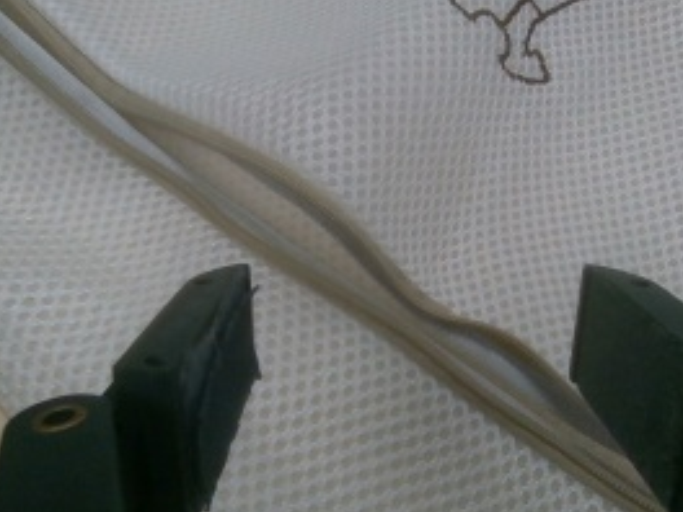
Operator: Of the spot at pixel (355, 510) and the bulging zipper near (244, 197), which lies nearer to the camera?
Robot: The spot at pixel (355, 510)
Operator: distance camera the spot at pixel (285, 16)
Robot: About 0.195 m
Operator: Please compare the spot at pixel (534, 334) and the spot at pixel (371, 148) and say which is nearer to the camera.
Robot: The spot at pixel (534, 334)
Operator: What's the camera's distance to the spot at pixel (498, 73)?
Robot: About 0.186 m
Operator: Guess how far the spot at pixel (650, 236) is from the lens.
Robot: About 0.168 m
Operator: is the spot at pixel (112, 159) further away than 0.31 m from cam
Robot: No
